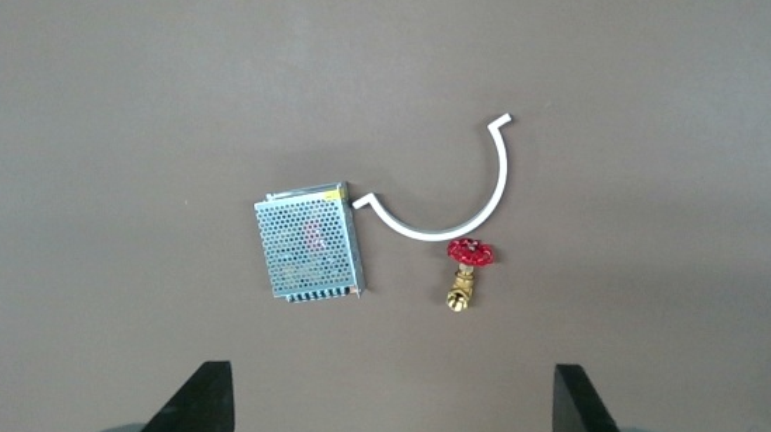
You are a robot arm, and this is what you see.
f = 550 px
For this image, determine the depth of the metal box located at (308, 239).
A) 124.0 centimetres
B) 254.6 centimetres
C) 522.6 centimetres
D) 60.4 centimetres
D
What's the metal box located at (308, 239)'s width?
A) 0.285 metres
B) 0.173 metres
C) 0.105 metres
C
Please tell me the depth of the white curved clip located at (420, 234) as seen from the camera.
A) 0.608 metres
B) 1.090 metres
A
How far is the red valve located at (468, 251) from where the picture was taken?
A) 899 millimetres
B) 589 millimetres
B
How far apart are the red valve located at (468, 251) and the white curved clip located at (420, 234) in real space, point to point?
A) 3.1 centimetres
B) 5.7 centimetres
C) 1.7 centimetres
B
